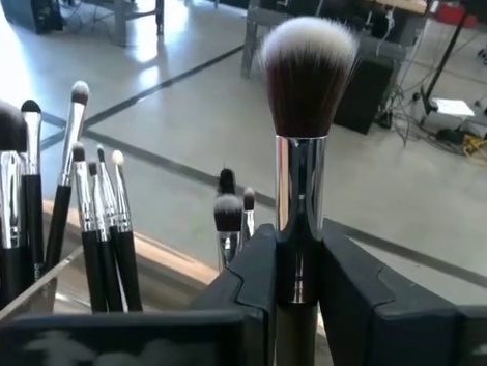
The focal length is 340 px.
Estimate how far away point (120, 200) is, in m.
0.15
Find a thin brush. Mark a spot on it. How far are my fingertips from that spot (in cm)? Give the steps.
Where the fingertips would meet: at (301, 240), depth ≈ 10.9 cm
Thin brush: at (80, 88), depth ≈ 16.3 cm
Forward = object depth − fingertip depth = 16.3 − 10.9 = 5.4 cm
Right of the fingertips ≈ -10.2 cm
Down from the fingertips ≈ -6.4 cm
Straight-line distance = √(forward² + right² + down²) = √(5.4² + (-10.2)² + (-6.4)²) = 13.2 cm
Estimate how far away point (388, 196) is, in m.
1.85
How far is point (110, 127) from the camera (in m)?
1.92
